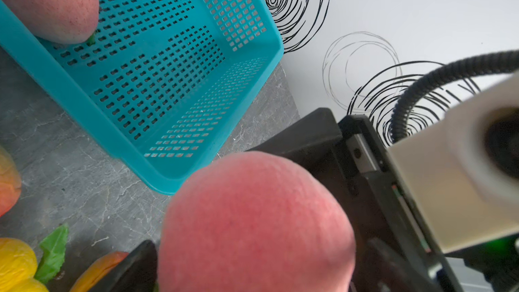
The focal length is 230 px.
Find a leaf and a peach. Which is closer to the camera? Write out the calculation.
Leaf: at (52, 245), depth ≈ 16.4 cm
Peach: at (256, 258), depth ≈ 6.6 cm
Comparison: 6.6 < 16.4
Closer to the camera: peach
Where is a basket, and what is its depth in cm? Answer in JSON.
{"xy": [158, 90], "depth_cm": 32.0}
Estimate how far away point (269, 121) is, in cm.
53.1
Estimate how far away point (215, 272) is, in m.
0.065
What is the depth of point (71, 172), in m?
0.226
